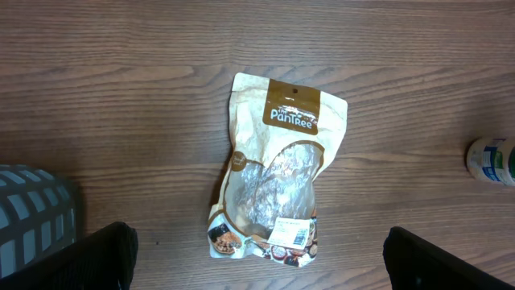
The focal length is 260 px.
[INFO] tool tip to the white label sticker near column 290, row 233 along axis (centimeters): 16.2
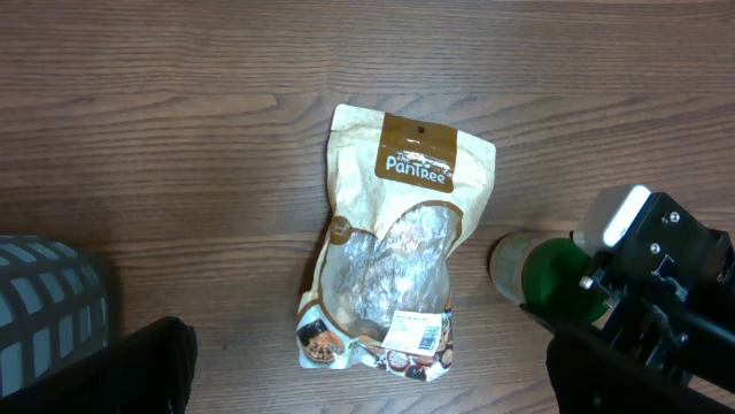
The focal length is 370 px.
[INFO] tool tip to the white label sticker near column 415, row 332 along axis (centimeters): 16.4
